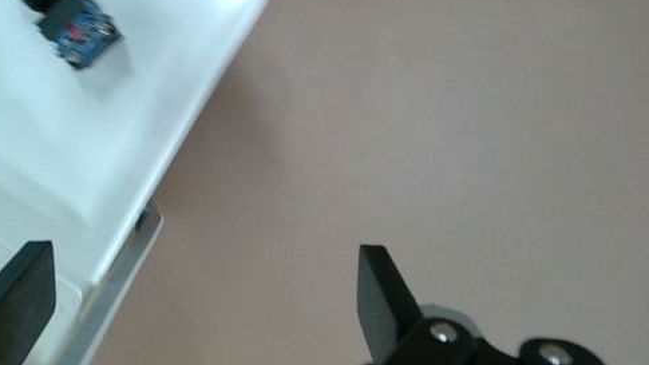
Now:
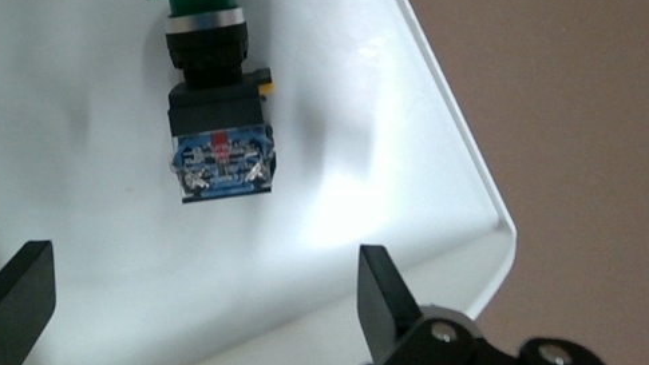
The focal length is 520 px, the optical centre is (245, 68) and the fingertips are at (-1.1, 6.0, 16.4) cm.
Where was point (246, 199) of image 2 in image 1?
[113, 50]
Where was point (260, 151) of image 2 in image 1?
[94, 21]
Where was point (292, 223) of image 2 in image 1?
[155, 46]
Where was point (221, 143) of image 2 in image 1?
[74, 30]
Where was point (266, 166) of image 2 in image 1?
[103, 26]
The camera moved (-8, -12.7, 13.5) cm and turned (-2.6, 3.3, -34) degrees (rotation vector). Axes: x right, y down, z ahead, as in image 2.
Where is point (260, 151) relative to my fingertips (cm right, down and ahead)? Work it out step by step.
Match in image 1: (94, 21)
Lens distortion: small
Corrected for the turn = (94, 21) rotated by (2.6, -3.3, 34) degrees = (122, -90)
Shift in y = -90 - 151 = -241 px
Pixels from centre = -90 - 68 = -158 px
Depth = (focal length · move down - pixels from centre · move ahead) / shift = (520 · (-12.7) - (-158) · 13.5) / (-241) = (-6604 - (-2133)) / (-241) = -4471 / (-241) = 18.6 cm
Right of the camera = (x - centre x) · depth / focal length = (260 - 245) · 18.6 / 520 = 0.5 cm
Down from the camera = (y - centre y) · depth / focal length = (151 - 68) · 18.6 / 520 = 3.0 cm
From the fingertips = (right, down, depth) - fingertips = (0.5, 3.0, 18.6) - (-1.1, 6.0, 16.4) = (1.6, -3.0, 2.2) cm
Between the fingers? no
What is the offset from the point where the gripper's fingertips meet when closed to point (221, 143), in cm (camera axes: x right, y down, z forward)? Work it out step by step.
Match in image 1: (74, 30)
Lens distortion: small
Corrected for the turn = (74, 30) rotated by (2.6, -3.3, 34) degrees = (99, -94)
Shift in y = -94 - 143 = -237 px
Pixels from centre = -94 - 68 = -162 px
Depth = (focal length · move down - pixels from centre · move ahead) / shift = (520 · (-12.7) - (-162) · 13.5) / (-237) = (-6604 - (-2187)) / (-237) = -4417 / (-237) = 18.6 cm
Right of the camera = (x - centre x) · depth / focal length = (221 - 245) · 18.6 / 520 = -0.9 cm
Down from the camera = (y - centre y) · depth / focal length = (143 - 68) · 18.6 / 520 = 2.7 cm
From the fingertips = (right, down, depth) - fingertips = (-0.9, 2.7, 18.6) - (-1.1, 6.0, 16.4) = (0.2, -3.3, 2.2) cm
Between the fingers? no
